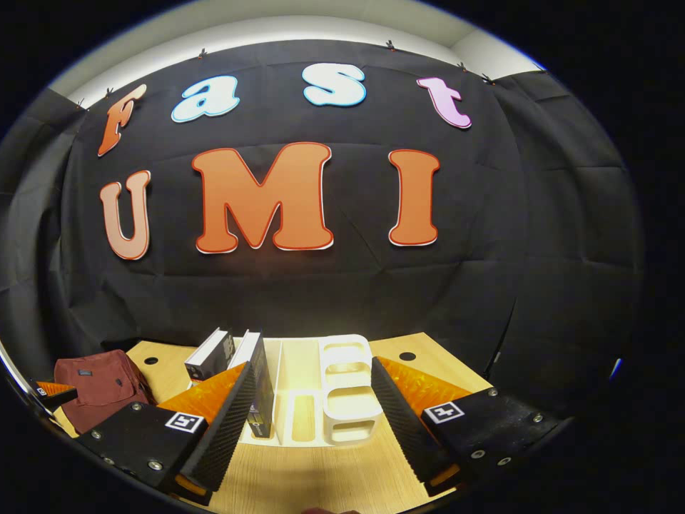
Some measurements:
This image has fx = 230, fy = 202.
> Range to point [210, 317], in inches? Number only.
23.0
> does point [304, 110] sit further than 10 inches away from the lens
Yes
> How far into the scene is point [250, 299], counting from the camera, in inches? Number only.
23.1
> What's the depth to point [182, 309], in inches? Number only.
21.9
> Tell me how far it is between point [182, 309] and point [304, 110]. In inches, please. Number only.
29.2
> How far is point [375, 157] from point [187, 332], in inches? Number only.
32.5
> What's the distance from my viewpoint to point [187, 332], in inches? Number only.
23.3
